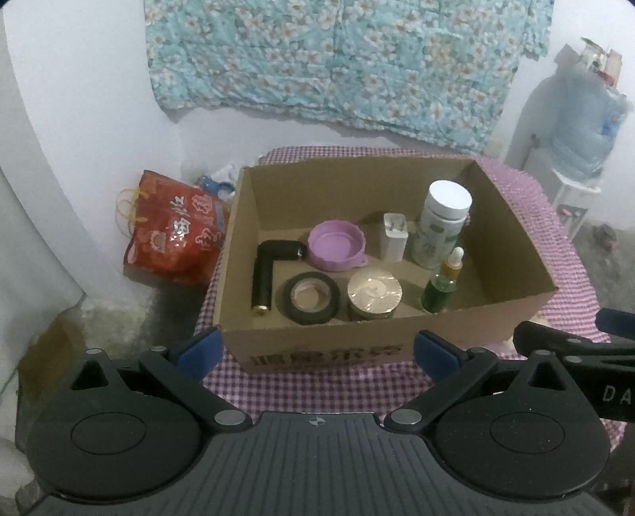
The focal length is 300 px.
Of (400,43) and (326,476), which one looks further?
(400,43)

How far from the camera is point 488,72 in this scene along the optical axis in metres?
0.687

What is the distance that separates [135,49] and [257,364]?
921 mm

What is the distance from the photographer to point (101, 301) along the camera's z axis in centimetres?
82.5

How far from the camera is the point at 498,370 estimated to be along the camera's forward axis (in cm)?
7.7

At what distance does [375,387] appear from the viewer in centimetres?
26.6

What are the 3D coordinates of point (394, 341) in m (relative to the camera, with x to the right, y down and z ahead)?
(0.061, 0.067, 0.236)

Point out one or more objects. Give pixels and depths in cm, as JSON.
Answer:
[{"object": "red printed bag", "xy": [175, 230], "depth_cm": 66.9}, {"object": "green dropper bottle", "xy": [441, 284], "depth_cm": 28.0}, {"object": "black tape roll", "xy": [312, 298], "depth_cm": 33.5}, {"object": "round gold-topped tin", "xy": [374, 294], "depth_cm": 29.9}, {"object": "purple lid", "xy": [336, 245], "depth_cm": 37.1}, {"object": "white-capped bottle", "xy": [441, 226], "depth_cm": 29.9}]

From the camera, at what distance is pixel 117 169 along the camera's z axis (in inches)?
25.38

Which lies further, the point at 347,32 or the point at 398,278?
the point at 347,32

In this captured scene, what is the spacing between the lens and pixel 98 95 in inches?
19.71

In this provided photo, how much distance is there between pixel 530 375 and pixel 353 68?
2.975 feet

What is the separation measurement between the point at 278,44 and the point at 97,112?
53.0 centimetres

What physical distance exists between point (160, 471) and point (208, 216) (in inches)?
32.34

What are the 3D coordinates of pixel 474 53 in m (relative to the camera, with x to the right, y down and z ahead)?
(0.467, -0.625, 0.652)

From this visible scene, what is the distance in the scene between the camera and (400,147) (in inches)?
37.93

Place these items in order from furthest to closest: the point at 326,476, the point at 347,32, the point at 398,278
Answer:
the point at 347,32, the point at 398,278, the point at 326,476

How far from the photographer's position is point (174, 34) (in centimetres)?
63.6
